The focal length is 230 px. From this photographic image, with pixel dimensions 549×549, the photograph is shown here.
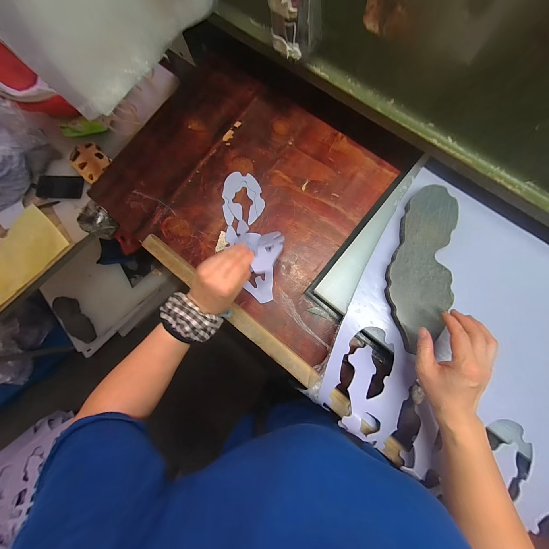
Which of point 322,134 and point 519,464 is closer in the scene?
point 519,464

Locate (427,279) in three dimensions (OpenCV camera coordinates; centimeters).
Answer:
(25.1, 0.8, 38.1)

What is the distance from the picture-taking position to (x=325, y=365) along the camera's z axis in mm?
408

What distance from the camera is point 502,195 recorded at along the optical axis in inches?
14.33

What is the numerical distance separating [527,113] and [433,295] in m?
0.254

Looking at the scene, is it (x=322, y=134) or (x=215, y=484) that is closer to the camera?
(x=215, y=484)

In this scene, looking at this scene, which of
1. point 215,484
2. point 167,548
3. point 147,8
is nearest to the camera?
point 167,548

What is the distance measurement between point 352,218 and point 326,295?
6.95 inches

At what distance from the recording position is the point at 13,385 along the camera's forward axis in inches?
46.37

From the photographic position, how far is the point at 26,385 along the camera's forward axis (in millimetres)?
1224

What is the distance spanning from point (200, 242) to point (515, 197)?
0.549m

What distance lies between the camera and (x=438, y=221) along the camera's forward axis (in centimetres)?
39.2

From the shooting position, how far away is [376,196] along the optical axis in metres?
0.475

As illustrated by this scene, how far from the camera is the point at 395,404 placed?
1.249ft

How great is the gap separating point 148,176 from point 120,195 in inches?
3.03

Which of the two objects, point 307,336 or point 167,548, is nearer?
point 167,548

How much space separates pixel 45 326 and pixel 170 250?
1271mm

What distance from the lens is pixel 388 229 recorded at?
0.422 meters

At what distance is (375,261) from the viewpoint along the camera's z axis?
0.416 m

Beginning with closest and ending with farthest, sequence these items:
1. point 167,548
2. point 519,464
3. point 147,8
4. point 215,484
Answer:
point 167,548
point 215,484
point 147,8
point 519,464

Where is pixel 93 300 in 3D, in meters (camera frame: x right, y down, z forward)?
(-0.883, 0.129, 1.133)

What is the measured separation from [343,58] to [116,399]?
1.971ft

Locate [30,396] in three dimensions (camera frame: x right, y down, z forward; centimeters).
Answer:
(-135.2, 67.8, 129.0)
